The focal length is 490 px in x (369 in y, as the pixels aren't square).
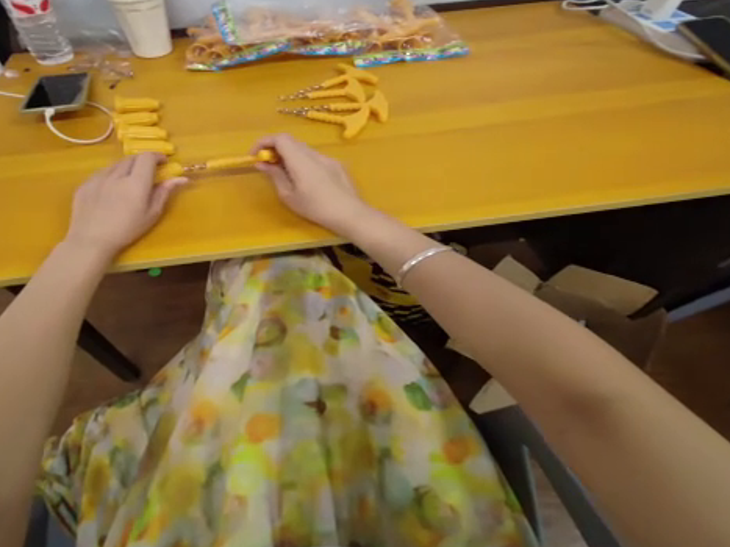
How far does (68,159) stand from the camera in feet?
1.742

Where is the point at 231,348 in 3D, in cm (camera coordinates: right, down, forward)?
(-13.4, 9.7, 51.5)

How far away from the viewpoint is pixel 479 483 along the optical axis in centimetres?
50.8

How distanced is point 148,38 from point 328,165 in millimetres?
460

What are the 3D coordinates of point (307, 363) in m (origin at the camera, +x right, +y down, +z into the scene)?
(-0.056, 0.105, 0.496)

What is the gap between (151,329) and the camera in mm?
1205

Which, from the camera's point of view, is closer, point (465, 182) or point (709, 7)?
point (465, 182)

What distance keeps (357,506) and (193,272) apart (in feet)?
2.956

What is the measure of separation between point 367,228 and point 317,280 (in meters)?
0.163

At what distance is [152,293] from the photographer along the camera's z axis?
1220 mm

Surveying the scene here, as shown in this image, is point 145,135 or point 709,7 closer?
point 145,135

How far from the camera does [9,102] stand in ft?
1.831

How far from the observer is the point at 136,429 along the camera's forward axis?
1.992ft

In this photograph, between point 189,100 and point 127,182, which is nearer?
point 127,182

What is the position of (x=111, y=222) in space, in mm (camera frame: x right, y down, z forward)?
(-216, -53, 395)

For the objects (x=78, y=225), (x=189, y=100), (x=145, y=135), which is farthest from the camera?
(x=189, y=100)

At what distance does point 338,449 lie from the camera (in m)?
0.469

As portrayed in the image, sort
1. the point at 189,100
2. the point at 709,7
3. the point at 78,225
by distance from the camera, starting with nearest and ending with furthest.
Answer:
the point at 78,225, the point at 189,100, the point at 709,7

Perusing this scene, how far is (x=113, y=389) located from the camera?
110.4 centimetres

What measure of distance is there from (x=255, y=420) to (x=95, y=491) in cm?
25.2

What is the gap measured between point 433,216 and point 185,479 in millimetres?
379

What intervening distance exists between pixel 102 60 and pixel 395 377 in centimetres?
68.7

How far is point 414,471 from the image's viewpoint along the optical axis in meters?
0.498
